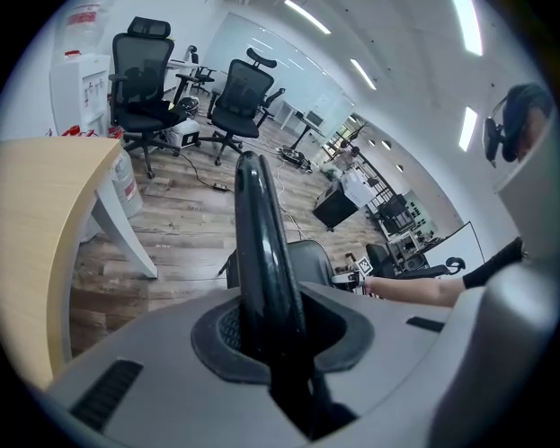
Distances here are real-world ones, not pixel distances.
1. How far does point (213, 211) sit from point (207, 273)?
~0.47 metres
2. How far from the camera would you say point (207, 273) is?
~0.75 metres
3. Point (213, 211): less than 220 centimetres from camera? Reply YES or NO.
YES
